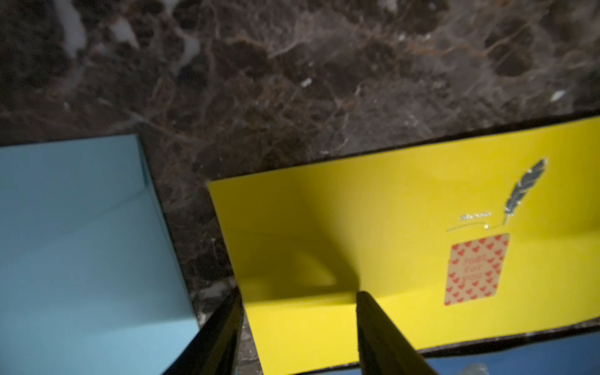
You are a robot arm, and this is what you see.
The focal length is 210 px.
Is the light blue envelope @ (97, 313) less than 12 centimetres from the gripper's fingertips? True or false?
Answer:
true
